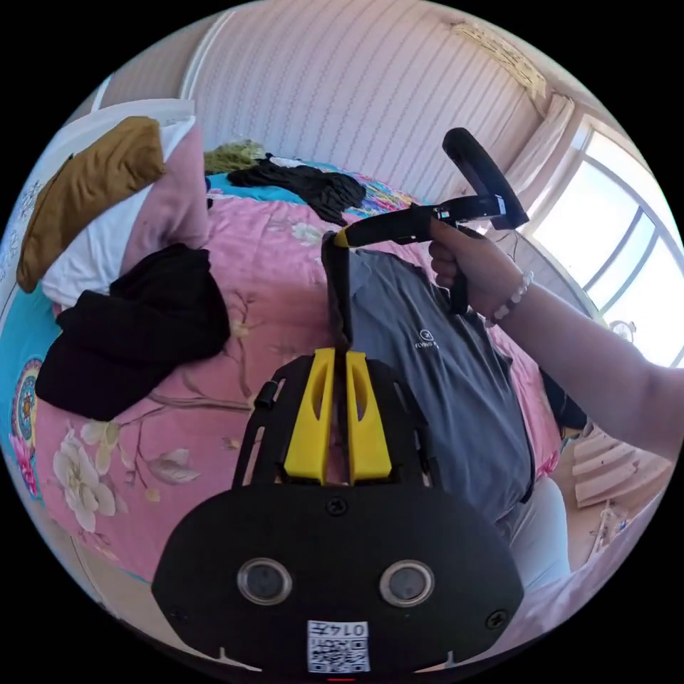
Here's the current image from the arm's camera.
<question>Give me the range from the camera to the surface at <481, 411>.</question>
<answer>29.0 centimetres</answer>
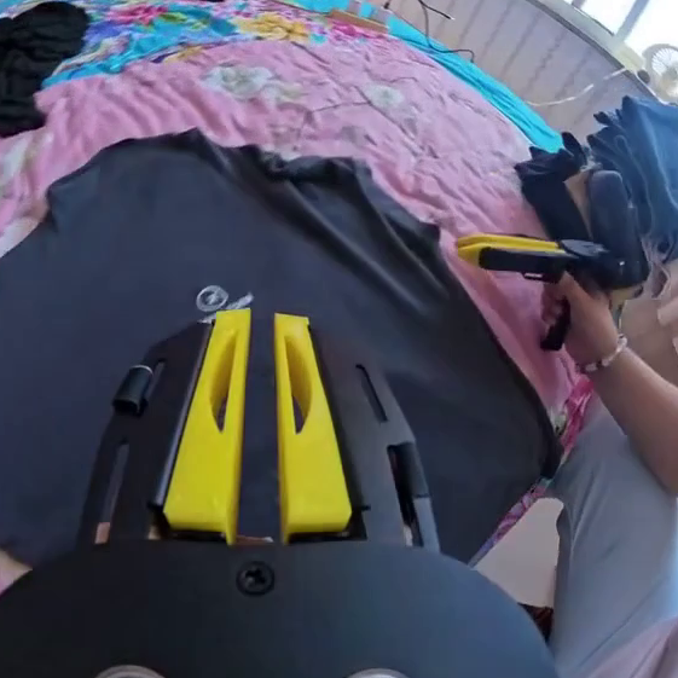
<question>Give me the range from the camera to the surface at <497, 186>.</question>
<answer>51.8 centimetres</answer>
